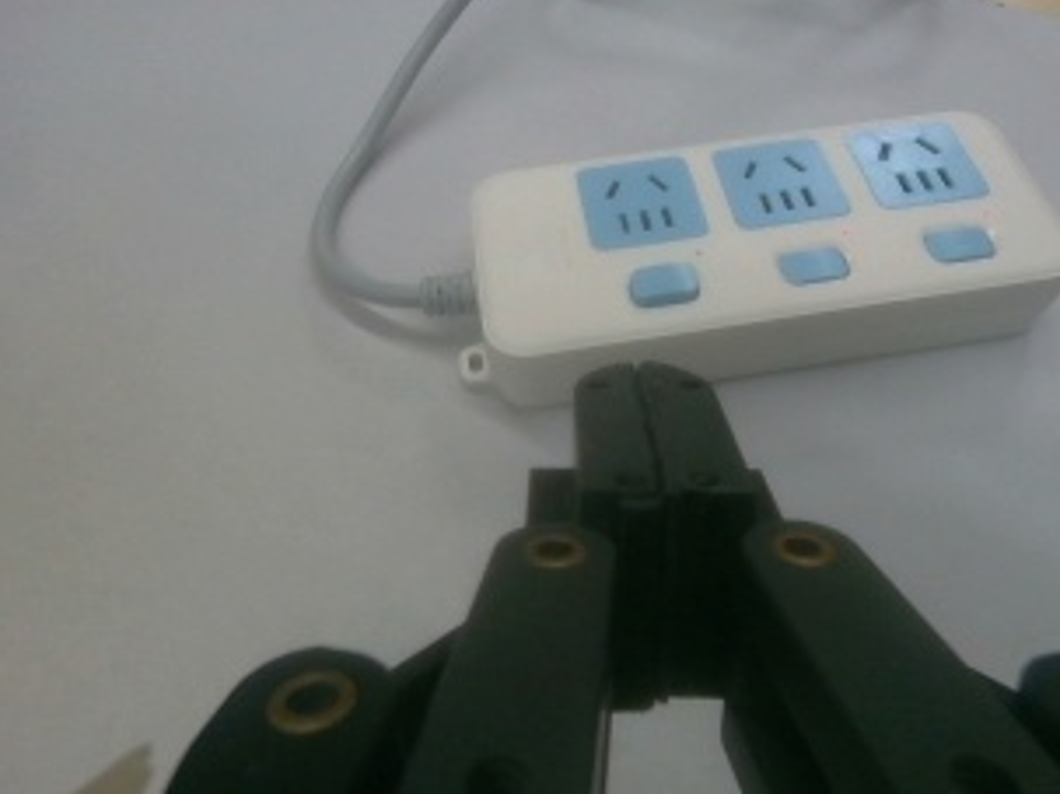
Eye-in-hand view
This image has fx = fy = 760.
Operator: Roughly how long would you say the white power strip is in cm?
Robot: 16.6
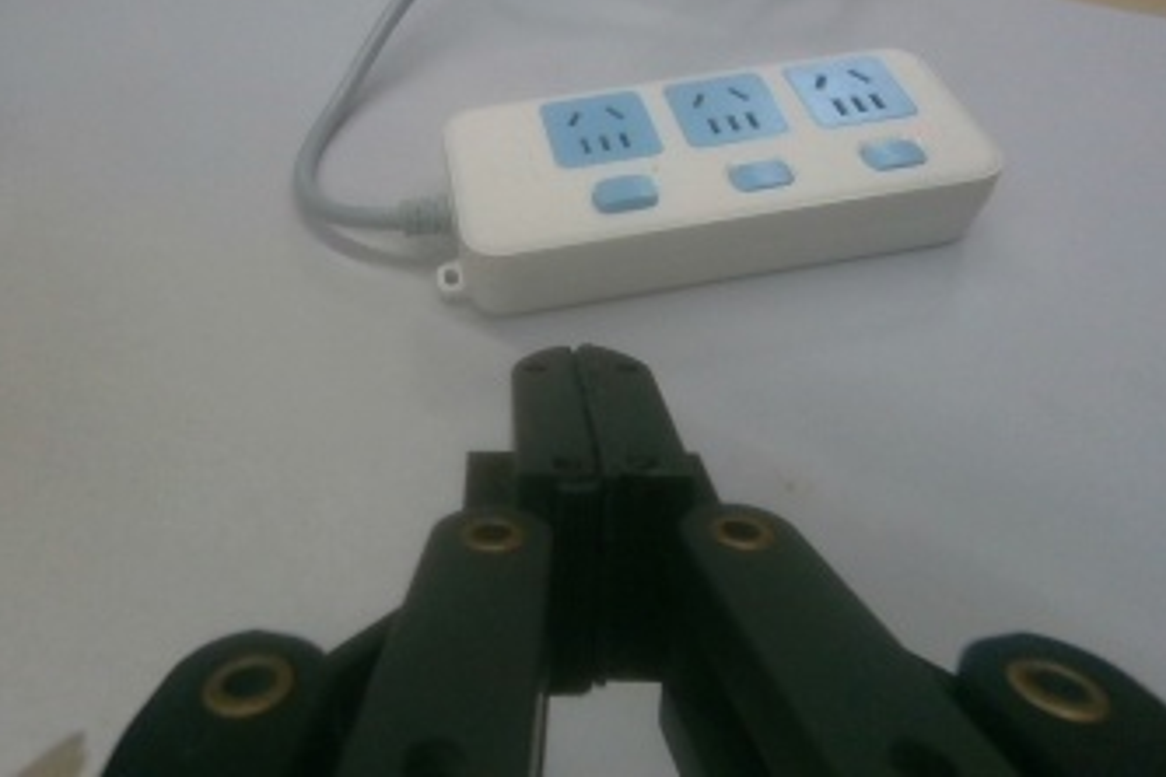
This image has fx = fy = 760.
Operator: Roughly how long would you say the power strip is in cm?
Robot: 16.4
